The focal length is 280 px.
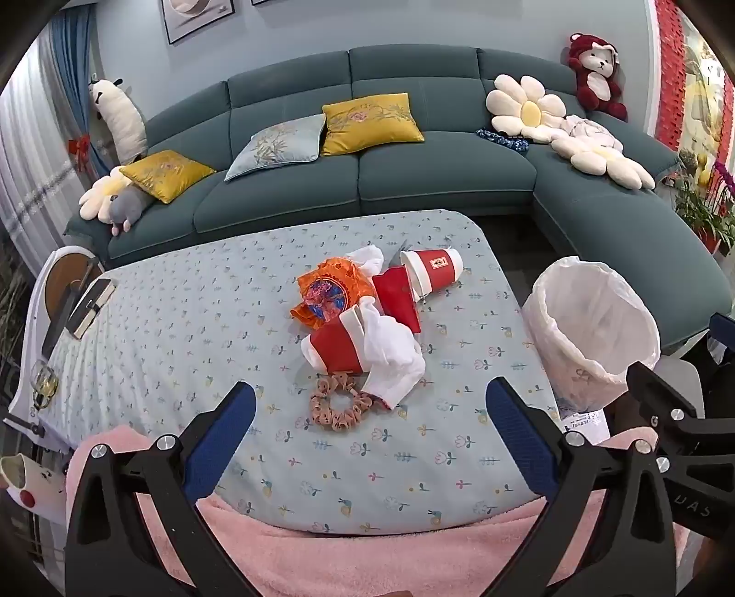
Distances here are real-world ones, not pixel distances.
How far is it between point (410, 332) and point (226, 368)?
283 millimetres

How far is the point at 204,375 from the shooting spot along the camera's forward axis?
384 millimetres

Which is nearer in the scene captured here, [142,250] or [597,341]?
[597,341]

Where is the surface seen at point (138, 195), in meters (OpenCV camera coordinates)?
(-1.144, -0.514, 0.994)

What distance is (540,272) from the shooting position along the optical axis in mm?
1032

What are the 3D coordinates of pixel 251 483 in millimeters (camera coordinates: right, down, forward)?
(-142, 225, 270)

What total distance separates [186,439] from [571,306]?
0.63 metres

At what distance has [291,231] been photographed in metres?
0.63

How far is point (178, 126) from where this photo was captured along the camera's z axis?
1.23 m

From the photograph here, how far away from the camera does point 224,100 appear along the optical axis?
118.8cm

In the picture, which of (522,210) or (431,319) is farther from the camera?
(522,210)

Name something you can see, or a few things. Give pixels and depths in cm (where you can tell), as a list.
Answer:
- pink scrunchie (342, 403): 33.9 cm
- red carton (398, 296): 36.2 cm
- book (92, 305)
- table (183, 330): 45.5 cm
- teal corner sofa (414, 183): 92.6 cm
- glass (43, 381)

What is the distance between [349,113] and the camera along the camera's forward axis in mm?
1072

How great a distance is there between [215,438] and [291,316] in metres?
0.38

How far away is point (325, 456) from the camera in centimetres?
29.1

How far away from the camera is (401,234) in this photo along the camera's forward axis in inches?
22.12

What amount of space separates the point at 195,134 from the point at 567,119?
2.14 m

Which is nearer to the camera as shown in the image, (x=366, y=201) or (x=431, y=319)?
(x=431, y=319)
